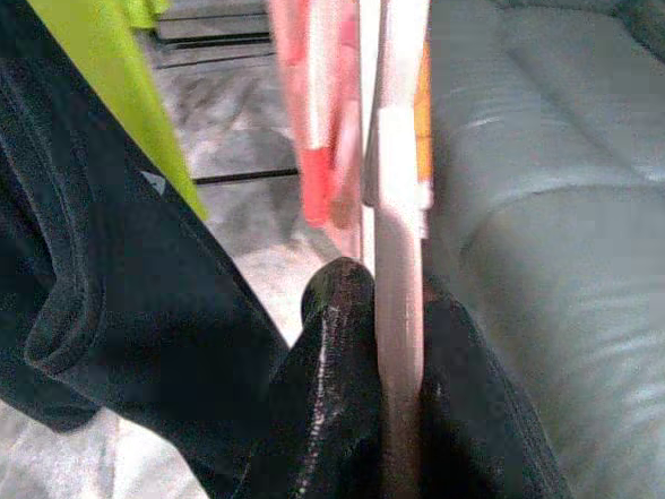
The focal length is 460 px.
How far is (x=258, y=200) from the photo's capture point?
117.8 cm

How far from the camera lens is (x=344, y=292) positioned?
0.237ft

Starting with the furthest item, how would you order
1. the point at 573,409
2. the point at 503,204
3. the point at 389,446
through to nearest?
the point at 503,204 > the point at 573,409 > the point at 389,446

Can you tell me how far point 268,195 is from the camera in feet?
3.900

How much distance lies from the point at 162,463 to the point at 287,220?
0.590 metres

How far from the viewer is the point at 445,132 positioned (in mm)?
658

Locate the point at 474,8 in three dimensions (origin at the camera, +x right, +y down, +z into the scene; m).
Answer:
(0.265, -0.450, 0.844)

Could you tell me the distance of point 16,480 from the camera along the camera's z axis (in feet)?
2.528

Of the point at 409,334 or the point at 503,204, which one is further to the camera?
the point at 503,204

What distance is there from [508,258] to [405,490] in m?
0.498

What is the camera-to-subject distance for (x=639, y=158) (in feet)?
1.995

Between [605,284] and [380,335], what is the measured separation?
48.4 cm

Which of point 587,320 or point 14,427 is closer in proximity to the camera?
point 587,320

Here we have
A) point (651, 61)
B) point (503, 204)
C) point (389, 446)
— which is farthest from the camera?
point (651, 61)

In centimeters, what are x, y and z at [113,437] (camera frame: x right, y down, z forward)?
(-38.9, 33.3, 81.0)

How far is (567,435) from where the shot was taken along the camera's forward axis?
1.408ft

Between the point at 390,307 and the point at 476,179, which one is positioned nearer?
the point at 390,307

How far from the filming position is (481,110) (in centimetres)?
65.5

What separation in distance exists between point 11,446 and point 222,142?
2.814 ft

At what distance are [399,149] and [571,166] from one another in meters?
0.587

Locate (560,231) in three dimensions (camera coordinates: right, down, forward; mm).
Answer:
(256, -20, 506)

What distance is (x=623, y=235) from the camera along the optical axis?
0.504 metres

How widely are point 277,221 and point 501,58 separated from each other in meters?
0.611
